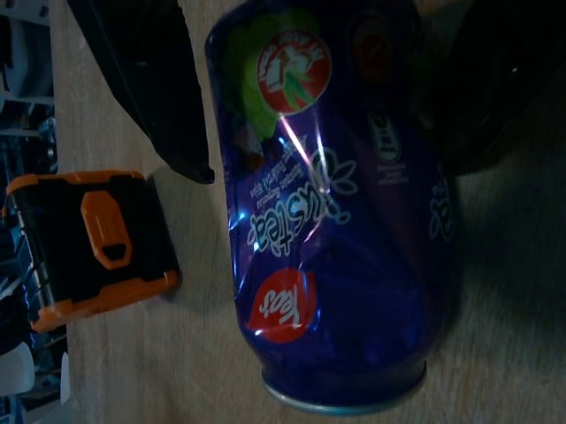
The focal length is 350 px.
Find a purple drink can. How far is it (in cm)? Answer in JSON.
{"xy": [340, 218], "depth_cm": 7.2}
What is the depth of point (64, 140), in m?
0.381
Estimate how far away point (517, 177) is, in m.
0.085
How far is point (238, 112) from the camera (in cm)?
9.2
